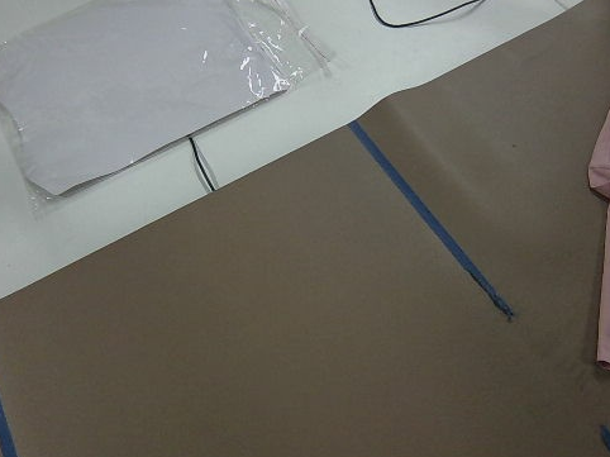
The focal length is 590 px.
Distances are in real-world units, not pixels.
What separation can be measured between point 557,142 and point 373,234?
213 millimetres

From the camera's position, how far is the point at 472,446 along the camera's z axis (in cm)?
44.9

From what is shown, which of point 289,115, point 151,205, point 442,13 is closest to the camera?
point 151,205

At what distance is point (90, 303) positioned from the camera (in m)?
0.53

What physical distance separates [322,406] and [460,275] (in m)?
0.17

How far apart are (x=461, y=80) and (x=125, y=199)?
40.8 centimetres

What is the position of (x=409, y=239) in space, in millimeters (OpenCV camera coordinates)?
(96, 10, 537)

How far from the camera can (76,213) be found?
702mm

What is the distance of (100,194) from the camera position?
714 millimetres

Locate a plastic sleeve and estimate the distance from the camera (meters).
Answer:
(142, 75), 0.796 meters

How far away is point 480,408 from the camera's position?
0.46m

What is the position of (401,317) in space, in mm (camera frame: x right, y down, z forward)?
(83, 76, 503)

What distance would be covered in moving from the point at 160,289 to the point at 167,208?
0.18m

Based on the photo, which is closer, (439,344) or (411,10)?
(439,344)

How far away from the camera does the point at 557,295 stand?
50.2 centimetres

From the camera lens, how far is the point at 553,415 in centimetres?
45.5

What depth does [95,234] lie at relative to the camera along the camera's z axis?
687mm
